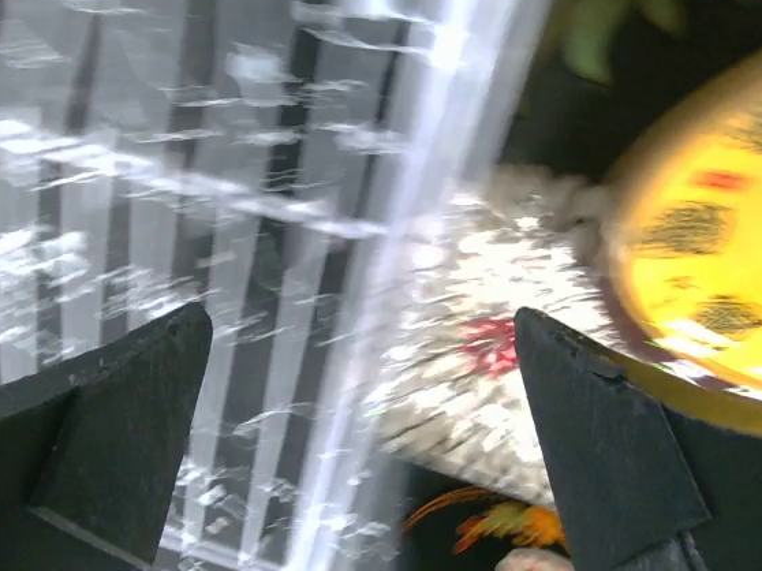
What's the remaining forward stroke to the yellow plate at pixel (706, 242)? 12 mm
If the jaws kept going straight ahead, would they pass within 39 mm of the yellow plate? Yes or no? no
